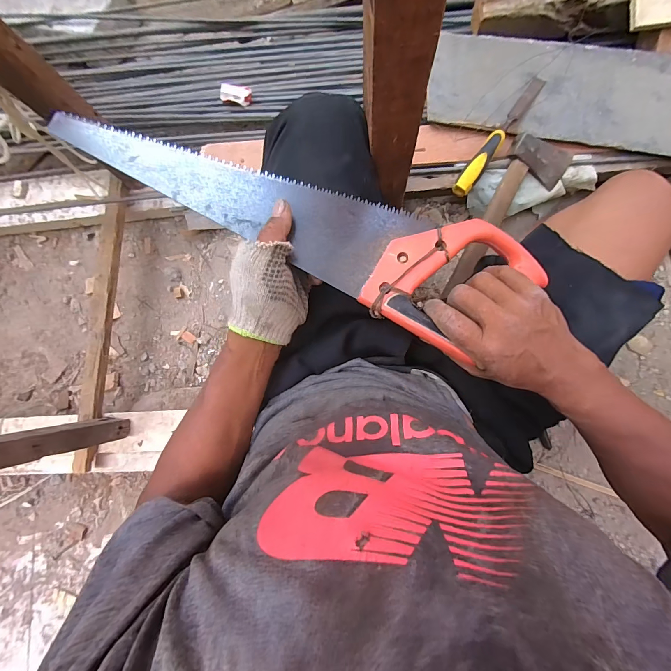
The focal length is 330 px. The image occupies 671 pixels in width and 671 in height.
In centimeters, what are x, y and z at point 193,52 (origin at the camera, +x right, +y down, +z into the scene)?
(-37.4, -74.5, 86.6)

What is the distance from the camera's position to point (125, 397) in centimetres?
77.5

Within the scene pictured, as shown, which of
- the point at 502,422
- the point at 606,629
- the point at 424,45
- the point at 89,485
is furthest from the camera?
the point at 89,485

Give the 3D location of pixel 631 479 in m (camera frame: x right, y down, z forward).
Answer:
(0.278, 0.135, 0.310)

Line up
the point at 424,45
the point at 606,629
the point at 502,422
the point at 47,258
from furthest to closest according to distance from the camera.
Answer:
the point at 47,258
the point at 502,422
the point at 424,45
the point at 606,629

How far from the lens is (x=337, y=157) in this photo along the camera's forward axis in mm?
354

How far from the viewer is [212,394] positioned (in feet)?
1.090

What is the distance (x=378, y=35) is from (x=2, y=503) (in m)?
1.073

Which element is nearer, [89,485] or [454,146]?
[454,146]

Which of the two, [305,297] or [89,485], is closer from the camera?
[305,297]

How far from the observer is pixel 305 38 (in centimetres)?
78.6

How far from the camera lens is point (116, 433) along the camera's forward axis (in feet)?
2.038

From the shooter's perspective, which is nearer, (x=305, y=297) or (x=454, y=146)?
(x=305, y=297)

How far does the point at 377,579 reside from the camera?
16.6 centimetres

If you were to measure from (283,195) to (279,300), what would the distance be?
10.6 centimetres

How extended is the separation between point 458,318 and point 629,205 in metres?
0.257

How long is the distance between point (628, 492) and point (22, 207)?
126.6 centimetres

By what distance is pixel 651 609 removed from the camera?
171mm

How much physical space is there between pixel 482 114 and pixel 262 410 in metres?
0.622

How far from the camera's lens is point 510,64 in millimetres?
550

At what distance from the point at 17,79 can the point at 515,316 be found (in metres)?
0.782

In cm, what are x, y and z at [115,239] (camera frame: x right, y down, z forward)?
(-49.6, -21.5, 74.3)

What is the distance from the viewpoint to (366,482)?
225mm
